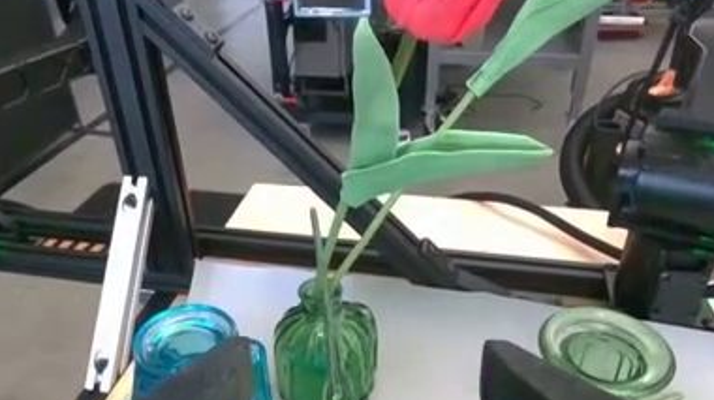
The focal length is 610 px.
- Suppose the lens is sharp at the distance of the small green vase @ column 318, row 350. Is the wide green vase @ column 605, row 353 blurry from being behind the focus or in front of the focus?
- in front of the focus
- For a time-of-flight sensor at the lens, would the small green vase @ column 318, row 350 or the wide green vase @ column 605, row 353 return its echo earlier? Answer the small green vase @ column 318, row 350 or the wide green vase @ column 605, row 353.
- the wide green vase
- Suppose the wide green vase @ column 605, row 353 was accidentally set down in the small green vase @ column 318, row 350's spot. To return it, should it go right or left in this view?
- right
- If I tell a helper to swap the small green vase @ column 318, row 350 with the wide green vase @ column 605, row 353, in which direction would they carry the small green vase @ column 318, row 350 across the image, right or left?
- right
